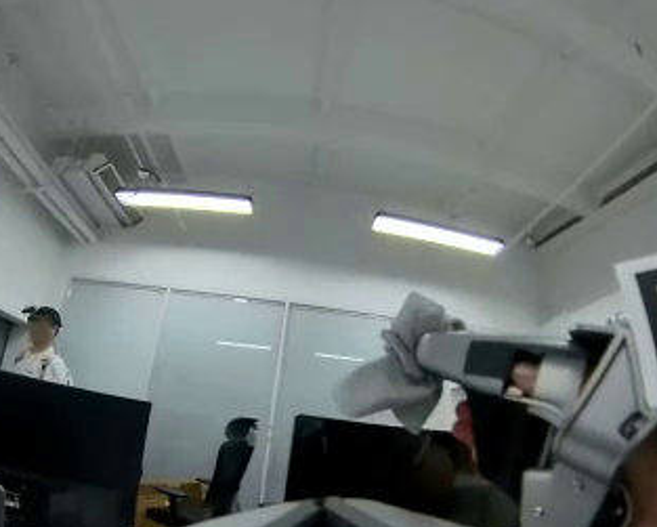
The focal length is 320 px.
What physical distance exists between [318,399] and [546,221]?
3.26m

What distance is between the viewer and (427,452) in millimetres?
256

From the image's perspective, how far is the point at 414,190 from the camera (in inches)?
133.48

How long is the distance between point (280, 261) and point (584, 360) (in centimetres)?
313.4

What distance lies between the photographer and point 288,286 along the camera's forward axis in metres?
3.07

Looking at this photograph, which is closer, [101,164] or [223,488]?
[223,488]

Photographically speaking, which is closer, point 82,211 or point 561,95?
point 561,95

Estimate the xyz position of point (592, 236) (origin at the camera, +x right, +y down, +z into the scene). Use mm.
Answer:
(2780, -434, 2901)

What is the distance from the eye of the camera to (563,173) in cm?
279.6

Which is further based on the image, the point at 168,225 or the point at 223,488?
the point at 168,225

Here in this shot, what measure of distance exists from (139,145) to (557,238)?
4618 mm

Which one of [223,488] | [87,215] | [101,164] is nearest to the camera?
[223,488]

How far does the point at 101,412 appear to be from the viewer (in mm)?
581

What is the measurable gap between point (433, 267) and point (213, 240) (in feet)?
7.74

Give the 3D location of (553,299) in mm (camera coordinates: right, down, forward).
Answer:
(2618, 294, 3289)

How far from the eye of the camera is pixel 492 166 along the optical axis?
2.75m

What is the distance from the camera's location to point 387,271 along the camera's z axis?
10.850 ft

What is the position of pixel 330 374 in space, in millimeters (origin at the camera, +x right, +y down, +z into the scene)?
(26, 990, 2697)

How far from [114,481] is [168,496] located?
1.32 meters

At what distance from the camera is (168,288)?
2.89 m

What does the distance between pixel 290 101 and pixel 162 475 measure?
10.909 feet

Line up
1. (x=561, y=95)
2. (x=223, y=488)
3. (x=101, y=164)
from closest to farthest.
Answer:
(x=223, y=488)
(x=561, y=95)
(x=101, y=164)

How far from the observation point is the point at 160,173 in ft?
10.99
